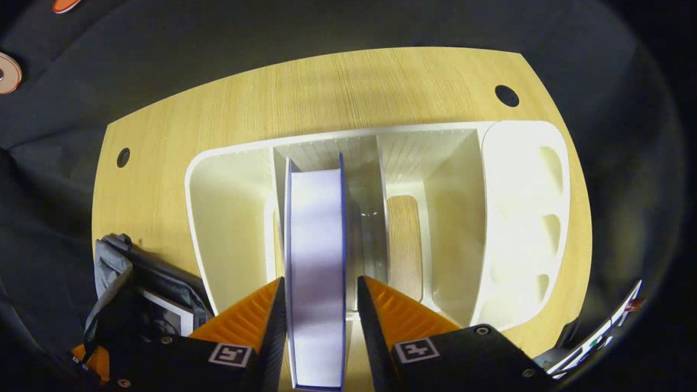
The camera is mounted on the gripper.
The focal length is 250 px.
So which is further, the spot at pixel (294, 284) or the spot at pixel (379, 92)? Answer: The spot at pixel (379, 92).
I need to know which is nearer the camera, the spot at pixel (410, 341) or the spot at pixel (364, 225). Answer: The spot at pixel (410, 341).
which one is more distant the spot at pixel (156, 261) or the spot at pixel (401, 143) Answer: The spot at pixel (156, 261).
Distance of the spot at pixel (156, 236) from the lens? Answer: 36.5 centimetres.
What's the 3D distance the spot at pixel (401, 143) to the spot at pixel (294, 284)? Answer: 15.2 centimetres.
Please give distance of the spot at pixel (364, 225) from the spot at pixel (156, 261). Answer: 39.1 centimetres.
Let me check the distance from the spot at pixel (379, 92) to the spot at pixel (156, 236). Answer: 52.4 centimetres.
